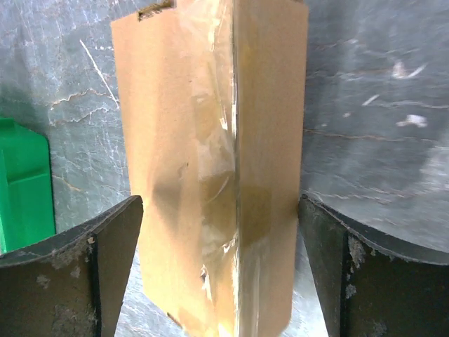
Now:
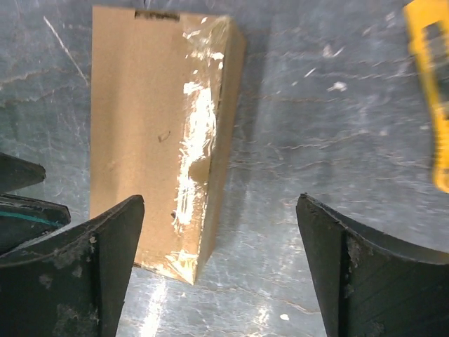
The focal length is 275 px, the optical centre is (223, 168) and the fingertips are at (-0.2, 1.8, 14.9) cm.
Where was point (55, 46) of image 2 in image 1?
[90, 68]
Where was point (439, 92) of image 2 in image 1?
out of view
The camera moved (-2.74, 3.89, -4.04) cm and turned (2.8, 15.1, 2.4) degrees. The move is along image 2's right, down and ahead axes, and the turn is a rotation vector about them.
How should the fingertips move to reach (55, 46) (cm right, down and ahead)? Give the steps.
Same point in image 1: (90, 68)
Lens distortion: small
With the camera's turn undone = (90, 68) rotated by (-2.8, -15.1, -2.4) degrees = (-16, 74)
Shift in x = -16 − 55 = -71 px
Pixels from centre = -16 − 223 = -239 px
Depth = (focal length × move right − pixels from centre × move ahead) / shift = (275 × (-2.74) − (-239) × (-4.04)) / (-71) = (-753.5 − 965.56) / (-71) = -1719.06 / (-71) = 24.2 cm
Right of the camera ≈ -15.0 cm
Down from the camera ≈ -10.9 cm
Offset = (right, down, depth) − fingertips = (-15.0, -10.9, 24.2) − (-0.2, 1.8, 14.9) = (-14.8, -12.7, 9.3) cm
Between the fingers? no
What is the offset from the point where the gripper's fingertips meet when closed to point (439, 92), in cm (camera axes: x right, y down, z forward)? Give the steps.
Same point in image 1: out of view, so can't triangulate
Depth ≈ 17.2 cm
Right of the camera ≈ 13.7 cm
Down from the camera ≈ -4.8 cm
Offset = (right, down, depth) − fingertips = (13.7, -4.8, 17.2) − (-0.2, 1.8, 14.9) = (13.9, -6.6, 2.3) cm
Between the fingers? no
